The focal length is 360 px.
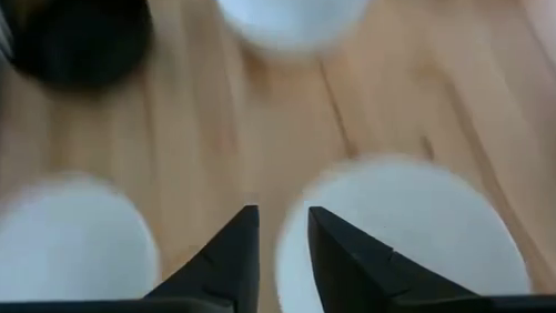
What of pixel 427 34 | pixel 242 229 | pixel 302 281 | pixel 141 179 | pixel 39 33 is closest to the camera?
pixel 242 229

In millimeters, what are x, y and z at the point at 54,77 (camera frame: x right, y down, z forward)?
(-251, -89, 389)

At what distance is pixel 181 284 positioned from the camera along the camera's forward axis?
2.35 inches

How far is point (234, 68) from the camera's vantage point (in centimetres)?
39.9

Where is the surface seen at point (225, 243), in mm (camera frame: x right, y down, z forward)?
(-11, 19, 77)

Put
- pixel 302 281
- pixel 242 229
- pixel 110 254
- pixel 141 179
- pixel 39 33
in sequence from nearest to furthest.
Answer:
pixel 242 229 < pixel 302 281 < pixel 110 254 < pixel 141 179 < pixel 39 33

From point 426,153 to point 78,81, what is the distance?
1.201 ft

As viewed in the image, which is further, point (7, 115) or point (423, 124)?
point (7, 115)

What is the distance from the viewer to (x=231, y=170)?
0.353 metres

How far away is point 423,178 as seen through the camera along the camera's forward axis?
28.3 centimetres

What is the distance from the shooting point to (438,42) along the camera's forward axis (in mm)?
384

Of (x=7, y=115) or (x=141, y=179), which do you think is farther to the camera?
(x=7, y=115)

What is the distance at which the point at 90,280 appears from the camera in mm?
321

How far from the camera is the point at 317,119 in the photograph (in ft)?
1.194

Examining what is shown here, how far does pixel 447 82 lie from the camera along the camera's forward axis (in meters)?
0.365

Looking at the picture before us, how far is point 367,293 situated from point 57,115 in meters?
0.434

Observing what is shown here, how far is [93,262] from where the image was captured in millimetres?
327

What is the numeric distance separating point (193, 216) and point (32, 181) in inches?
7.44

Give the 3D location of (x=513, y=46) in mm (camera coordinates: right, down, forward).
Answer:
(236, -111, 373)

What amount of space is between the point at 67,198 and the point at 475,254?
330mm

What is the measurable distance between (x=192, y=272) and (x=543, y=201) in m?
0.345

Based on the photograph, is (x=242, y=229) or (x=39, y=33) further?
(x=39, y=33)

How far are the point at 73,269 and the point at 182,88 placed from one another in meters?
0.213
